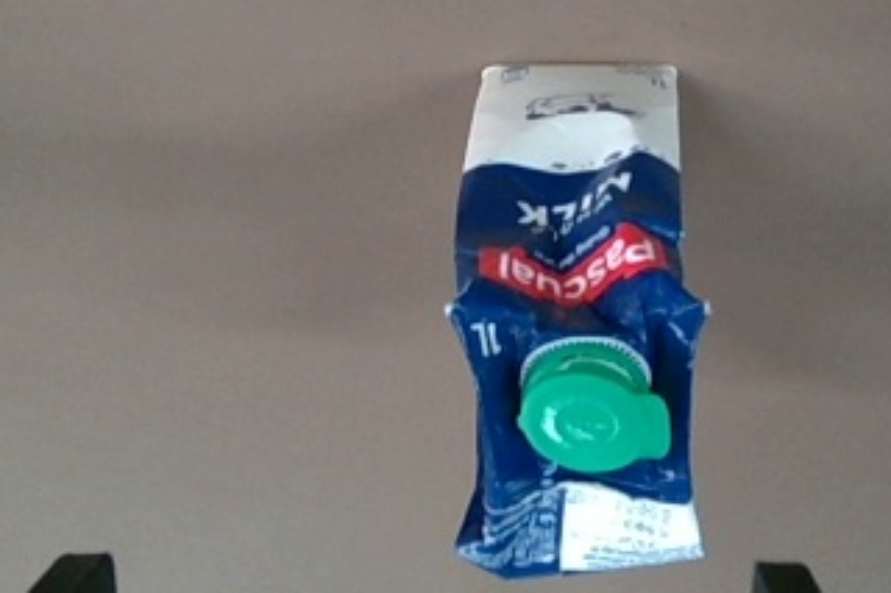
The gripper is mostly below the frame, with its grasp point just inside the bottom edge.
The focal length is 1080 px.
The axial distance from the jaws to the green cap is eight centimetres.
